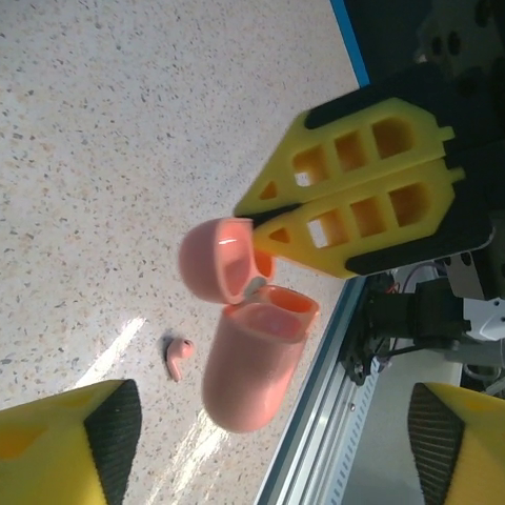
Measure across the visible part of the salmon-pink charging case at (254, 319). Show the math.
Actual size ≈ 5.2 cm
Edge pixels: (236, 219), (272, 418)
Apparent size = sqrt((272 - 236)^2 + (418 - 219)^2) = 202 px
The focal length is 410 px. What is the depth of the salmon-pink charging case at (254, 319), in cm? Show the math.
Depth = focal length * actual size / apparent size = 410 * 5.2 / 202 = 10.6 cm
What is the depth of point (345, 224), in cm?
11.7
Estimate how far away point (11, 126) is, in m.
0.225
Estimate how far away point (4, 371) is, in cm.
21.5
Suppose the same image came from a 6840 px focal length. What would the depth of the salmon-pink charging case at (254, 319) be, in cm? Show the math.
Depth = focal length * actual size / apparent size = 6840 * 5.2 / 202 = 176.1 cm
